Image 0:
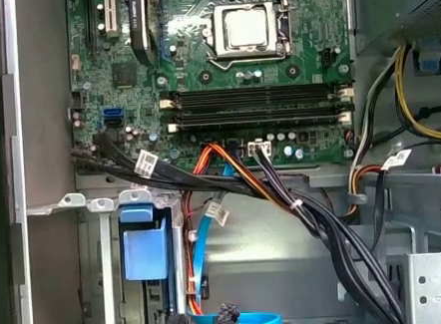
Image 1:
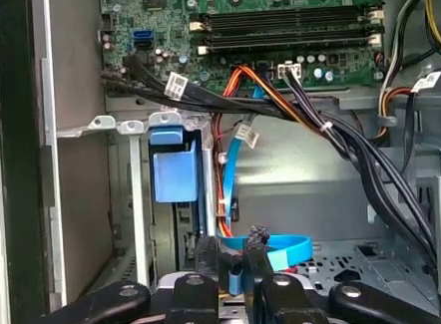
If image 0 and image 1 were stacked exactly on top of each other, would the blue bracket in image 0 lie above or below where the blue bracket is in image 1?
below

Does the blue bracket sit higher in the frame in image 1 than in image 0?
yes

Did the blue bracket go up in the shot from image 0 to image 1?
yes

